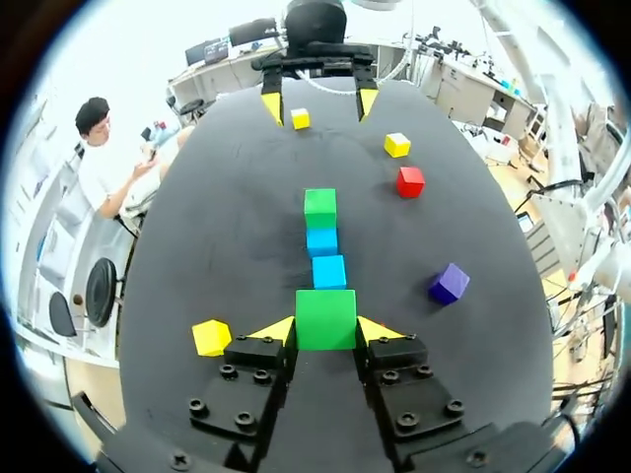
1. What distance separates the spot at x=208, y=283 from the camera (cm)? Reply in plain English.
Looking through the camera, the spot at x=208, y=283 is about 22.5 cm away.
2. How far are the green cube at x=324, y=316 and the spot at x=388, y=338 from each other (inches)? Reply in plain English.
The distance separating the green cube at x=324, y=316 and the spot at x=388, y=338 is roughly 1.4 in.
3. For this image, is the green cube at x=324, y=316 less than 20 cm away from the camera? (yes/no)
yes
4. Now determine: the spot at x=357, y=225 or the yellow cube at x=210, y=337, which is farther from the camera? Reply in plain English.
As for the spot at x=357, y=225 and the yellow cube at x=210, y=337, the farther away is the spot at x=357, y=225.
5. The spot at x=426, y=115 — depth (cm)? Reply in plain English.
Looking through the camera, the spot at x=426, y=115 is about 40.4 cm away.
